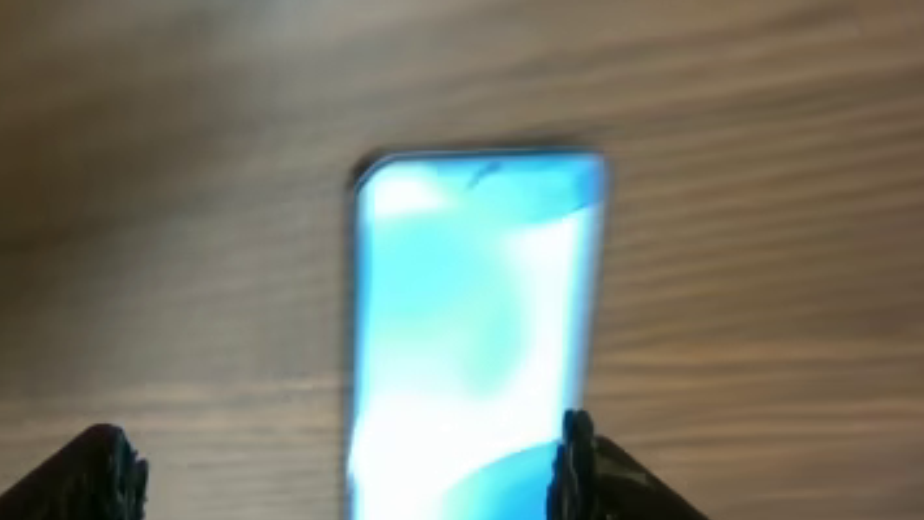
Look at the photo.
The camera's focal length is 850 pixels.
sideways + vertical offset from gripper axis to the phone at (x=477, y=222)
0.036 m to the right; 0.052 m down

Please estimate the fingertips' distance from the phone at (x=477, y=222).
0.163 m

